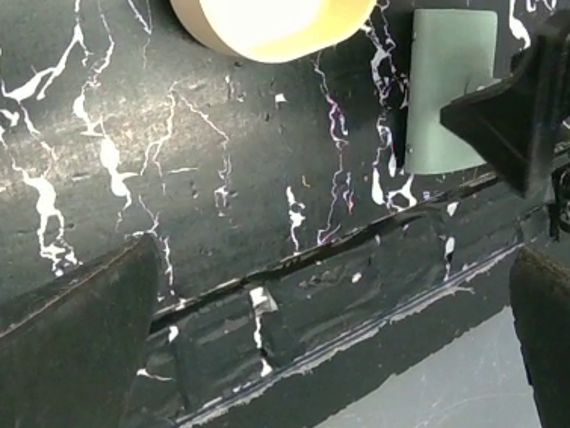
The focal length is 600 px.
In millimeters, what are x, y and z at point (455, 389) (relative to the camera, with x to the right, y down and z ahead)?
(144, 147, 498)

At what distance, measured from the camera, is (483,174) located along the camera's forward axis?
443mm

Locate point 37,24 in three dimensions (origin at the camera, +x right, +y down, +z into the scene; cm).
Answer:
(-10.5, -8.0, 25.5)

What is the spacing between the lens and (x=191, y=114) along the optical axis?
0.303 m

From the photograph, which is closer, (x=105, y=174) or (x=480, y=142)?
(x=105, y=174)

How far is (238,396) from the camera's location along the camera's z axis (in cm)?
37.1

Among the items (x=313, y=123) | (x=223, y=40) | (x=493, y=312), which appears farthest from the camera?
(x=493, y=312)

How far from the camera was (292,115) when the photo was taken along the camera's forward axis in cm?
33.6

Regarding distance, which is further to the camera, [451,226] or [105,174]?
[451,226]

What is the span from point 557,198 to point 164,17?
0.377m

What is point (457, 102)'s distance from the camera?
32.8 cm

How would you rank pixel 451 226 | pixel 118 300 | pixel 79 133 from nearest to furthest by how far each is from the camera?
pixel 118 300 → pixel 79 133 → pixel 451 226

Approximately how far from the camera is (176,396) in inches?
13.80

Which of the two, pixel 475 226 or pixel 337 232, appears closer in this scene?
pixel 337 232

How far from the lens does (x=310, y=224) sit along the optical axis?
1.197 feet

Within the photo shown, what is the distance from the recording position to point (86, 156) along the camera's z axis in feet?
0.926

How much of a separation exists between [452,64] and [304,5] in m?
0.121

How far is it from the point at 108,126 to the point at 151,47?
0.140ft

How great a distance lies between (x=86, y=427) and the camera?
0.114m

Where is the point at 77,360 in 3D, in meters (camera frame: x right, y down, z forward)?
(-0.036, 0.026, 0.109)

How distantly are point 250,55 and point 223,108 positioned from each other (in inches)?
2.11

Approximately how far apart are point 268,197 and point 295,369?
0.393ft

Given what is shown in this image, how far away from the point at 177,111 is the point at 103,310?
19.4 centimetres
